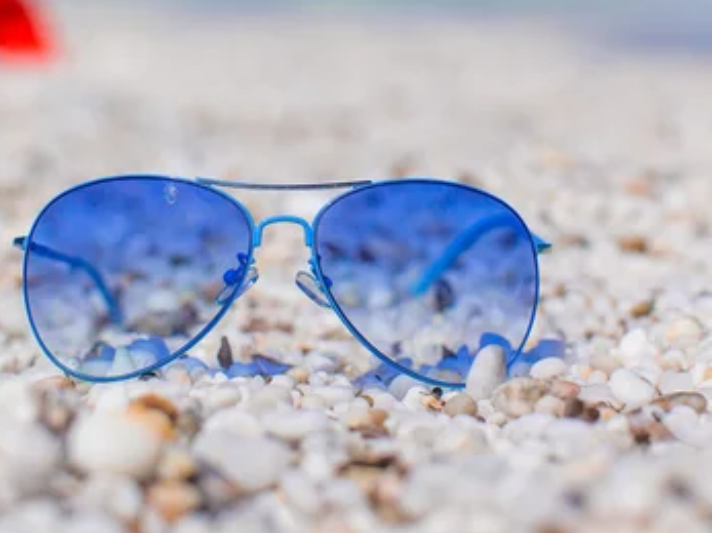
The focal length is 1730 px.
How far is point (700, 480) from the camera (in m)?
0.371
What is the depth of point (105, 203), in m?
0.480
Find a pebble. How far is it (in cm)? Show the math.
Pixel: (115, 443)
Edge pixels: (68, 439), (161, 445)
Size in the image = √((161 − 68)² + (445 − 439)²) = 93 px
True size ≈ 2.1 cm
Distance = focal length × true size / size in the image = 1730 × 2.1 / 93 = 39.1 cm
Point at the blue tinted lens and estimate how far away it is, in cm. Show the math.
Pixel: (132, 271)
Edge pixels: (31, 322), (245, 214)
Size in the image = √((245 − 31)² + (322 − 214)²) = 240 px
True size ≈ 6.6 cm
Distance = focal length × true size / size in the image = 1730 × 6.6 / 240 = 47.6 cm
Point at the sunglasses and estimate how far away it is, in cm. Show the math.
Pixel: (204, 261)
Edge pixels: (23, 269), (536, 273)
Size in the image = √((536 − 23)² + (273 − 269)²) = 513 px
True size ≈ 14.2 cm
Distance = focal length × true size / size in the image = 1730 × 14.2 / 513 = 47.9 cm
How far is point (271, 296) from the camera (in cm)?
50.7
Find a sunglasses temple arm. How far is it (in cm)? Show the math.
Pixel: (464, 247)
Edge pixels: (413, 285), (534, 234)
Size in the image = √((534 − 413)² + (285 − 234)²) = 131 px
True size ≈ 3.7 cm
Distance = focal length × true size / size in the image = 1730 × 3.7 / 131 = 48.9 cm
